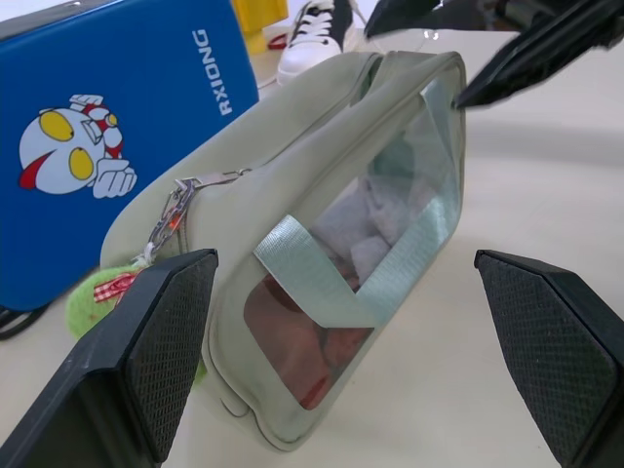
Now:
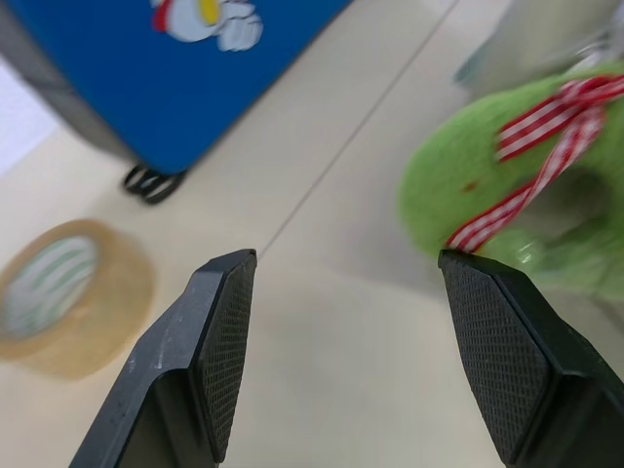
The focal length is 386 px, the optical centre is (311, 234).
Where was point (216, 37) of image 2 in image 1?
[92, 187]
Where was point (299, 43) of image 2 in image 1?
hidden
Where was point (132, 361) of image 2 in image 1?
on the gripper
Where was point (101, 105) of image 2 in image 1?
out of view
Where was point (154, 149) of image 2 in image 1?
[9, 288]
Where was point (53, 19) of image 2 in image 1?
out of view
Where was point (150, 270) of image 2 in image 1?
out of view
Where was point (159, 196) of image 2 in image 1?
[12, 331]
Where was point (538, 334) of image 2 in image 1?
on the gripper
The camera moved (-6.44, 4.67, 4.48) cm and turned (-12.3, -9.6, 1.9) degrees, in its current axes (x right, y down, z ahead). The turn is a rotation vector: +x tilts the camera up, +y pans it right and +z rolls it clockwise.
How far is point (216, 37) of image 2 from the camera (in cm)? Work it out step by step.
In image 1: (92, 187)
Lens distortion: small
With the camera's turn undone = (92, 187) rotated by (12.3, 9.6, -1.9) degrees = (160, 113)
Shift in y = 113 - 37 = 76 px
Pixels from centre = 113 - 234 = -121 px
Depth = (focal length × move down - pixels from centre × move ahead) / shift = (386 × 4.67 - (-121) × 4.48) / 76 = (1802.62 - (-542.08)) / 76 = 2344.7 / 76 = 30.9 cm
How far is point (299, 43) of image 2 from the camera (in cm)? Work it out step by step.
In image 1: hidden, so can't triangulate
Depth ≈ 37.3 cm
